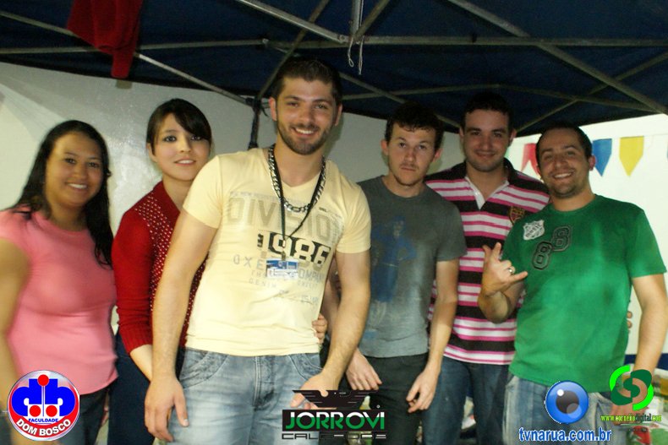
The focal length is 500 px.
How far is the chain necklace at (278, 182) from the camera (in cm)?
132.0
